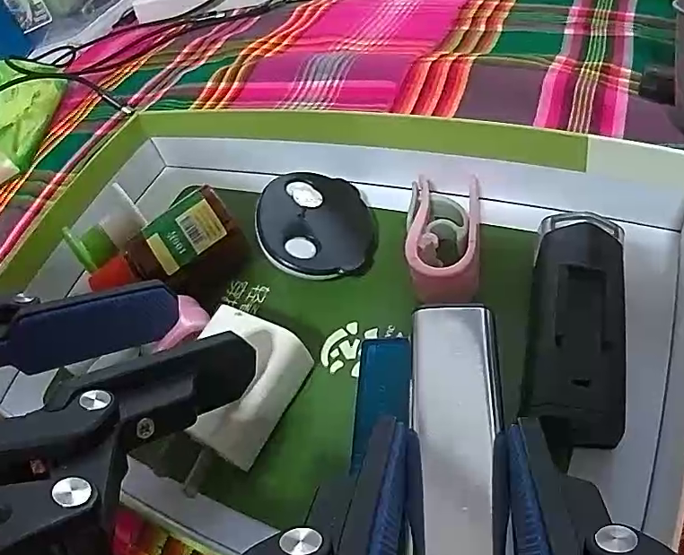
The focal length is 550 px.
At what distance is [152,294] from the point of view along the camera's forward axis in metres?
0.16

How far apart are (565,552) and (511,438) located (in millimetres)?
39

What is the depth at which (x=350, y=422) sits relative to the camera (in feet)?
0.50

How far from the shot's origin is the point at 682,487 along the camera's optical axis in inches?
3.36

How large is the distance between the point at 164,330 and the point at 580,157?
0.456 ft

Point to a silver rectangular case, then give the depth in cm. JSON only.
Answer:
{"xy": [458, 439], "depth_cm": 11.6}

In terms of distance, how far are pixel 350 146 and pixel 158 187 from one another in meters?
0.11

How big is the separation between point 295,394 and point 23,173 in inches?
11.28

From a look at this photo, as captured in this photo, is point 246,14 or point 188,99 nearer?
point 188,99

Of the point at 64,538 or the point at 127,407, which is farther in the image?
the point at 127,407

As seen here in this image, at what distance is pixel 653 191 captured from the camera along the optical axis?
15.4 centimetres

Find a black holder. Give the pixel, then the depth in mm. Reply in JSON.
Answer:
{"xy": [574, 341], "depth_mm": 126}

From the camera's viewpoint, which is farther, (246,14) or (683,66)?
(246,14)

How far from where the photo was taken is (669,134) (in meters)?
0.19

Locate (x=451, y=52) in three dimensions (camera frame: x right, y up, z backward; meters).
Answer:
(0.055, 0.121, -0.274)

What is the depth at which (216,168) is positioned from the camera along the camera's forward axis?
0.25 metres

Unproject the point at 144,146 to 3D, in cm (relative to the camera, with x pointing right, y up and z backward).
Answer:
(-9.7, 6.3, -25.2)

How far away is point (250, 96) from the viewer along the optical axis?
29.3 centimetres

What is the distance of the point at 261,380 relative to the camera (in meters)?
0.15

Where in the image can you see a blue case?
(381, 404)
